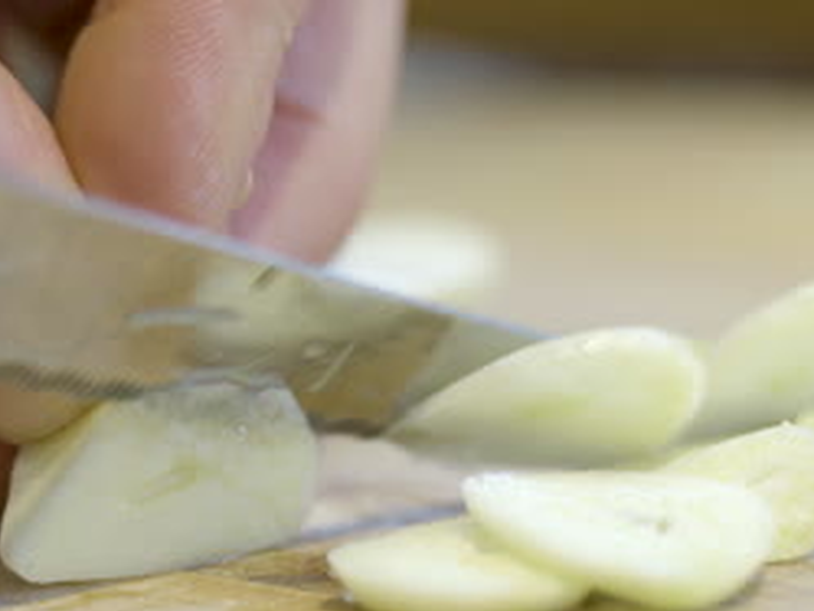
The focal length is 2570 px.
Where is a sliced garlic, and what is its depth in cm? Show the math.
Pixel: (563, 403)
Edge pixels: (390, 432), (701, 377)
Span in the image = √((701 − 390)² + (432 − 377)²) = 316 px
Physical span ≈ 2.1 cm
Depth = focal length × physical span / span in the image = 2570 × 2.1 / 316 = 17.1 cm
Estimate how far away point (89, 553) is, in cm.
16.8
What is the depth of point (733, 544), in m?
0.154
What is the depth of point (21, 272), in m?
0.154
